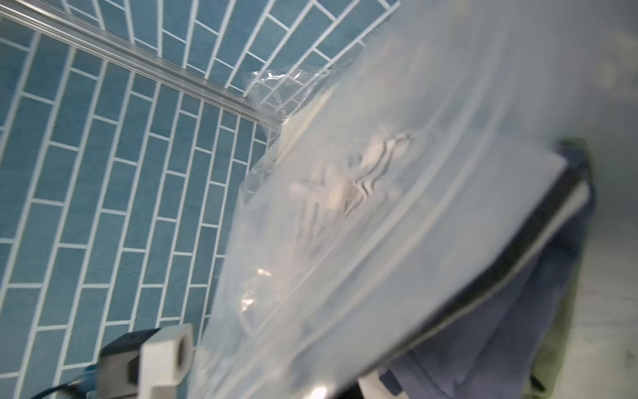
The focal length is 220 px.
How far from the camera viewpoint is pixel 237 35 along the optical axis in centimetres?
35.8

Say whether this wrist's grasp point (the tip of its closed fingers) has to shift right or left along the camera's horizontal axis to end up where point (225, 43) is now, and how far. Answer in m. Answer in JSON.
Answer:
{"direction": "left", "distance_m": 0.160}

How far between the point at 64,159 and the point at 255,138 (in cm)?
33.7

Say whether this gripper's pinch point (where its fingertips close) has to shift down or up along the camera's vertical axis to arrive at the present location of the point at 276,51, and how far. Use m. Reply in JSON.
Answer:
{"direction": "up", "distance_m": 0.290}

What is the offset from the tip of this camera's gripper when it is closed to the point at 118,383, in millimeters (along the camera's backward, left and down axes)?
(-47, 130, 56)

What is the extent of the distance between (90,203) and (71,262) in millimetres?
95

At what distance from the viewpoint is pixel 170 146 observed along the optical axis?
18.23 inches

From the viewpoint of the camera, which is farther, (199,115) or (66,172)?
(199,115)

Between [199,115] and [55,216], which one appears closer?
[55,216]

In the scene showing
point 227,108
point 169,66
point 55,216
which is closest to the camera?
point 55,216

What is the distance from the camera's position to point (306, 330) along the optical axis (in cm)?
9.7

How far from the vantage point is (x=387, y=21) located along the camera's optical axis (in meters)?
0.292

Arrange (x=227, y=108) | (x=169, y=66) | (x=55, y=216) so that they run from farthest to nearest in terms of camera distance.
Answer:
(x=227, y=108) > (x=169, y=66) > (x=55, y=216)

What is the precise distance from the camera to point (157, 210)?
44.7 centimetres

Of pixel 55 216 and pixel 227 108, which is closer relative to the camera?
pixel 55 216

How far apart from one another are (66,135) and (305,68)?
1.385ft

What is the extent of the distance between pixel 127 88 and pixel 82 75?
0.197 feet

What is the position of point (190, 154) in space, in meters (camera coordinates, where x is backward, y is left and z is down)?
(-0.483, 0.280, -0.101)

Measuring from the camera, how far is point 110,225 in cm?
40.6

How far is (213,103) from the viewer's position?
50.4cm

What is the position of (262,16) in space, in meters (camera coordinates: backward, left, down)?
(-0.319, 0.084, -0.250)

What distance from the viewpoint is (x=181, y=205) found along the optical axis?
471 millimetres

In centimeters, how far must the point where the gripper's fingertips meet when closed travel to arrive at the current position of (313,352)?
1.0

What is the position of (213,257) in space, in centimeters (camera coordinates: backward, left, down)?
(-50.4, 24.0, 11.1)

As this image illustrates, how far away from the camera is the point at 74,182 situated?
15.09 inches

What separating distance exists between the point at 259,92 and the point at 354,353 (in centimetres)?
51.8

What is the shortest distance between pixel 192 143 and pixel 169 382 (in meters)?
0.447
